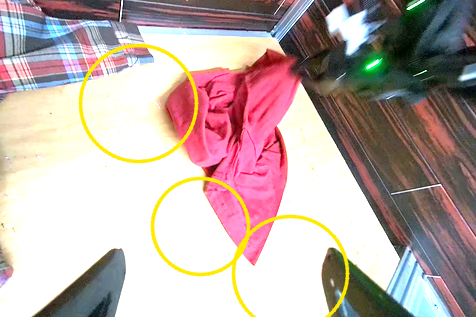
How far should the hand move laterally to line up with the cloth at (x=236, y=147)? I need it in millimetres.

40 millimetres right

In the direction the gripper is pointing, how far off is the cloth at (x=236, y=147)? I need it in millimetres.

Approx. 274 millimetres

